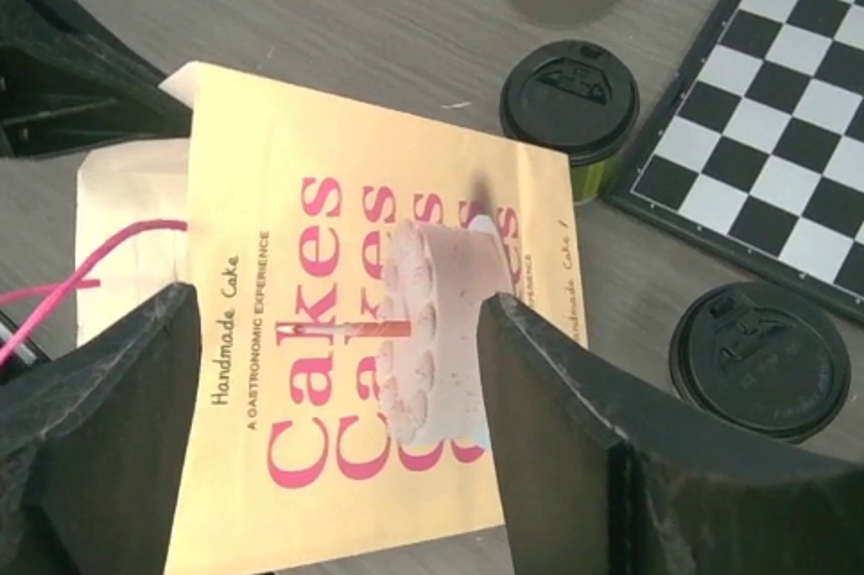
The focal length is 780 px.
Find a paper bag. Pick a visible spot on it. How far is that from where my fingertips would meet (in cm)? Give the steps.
Where the fingertips would meet: at (336, 302), depth ≈ 14.9 cm
Paper bag: at (375, 215), depth ≈ 36.2 cm
Ahead = object depth - fingertip depth = 36.2 - 14.9 = 21.3 cm
Right of the fingertips ≈ 1.4 cm
Down from the fingertips ≈ -1.5 cm
Straight-line distance = sqrt(ahead^2 + right^2 + down^2) = sqrt(21.3^2 + 1.4^2 + (-1.5)^2) = 21.4 cm
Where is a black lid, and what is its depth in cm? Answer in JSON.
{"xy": [760, 368], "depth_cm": 41.3}
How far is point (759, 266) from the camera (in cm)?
52.8
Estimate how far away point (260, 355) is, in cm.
32.0
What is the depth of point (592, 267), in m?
0.575
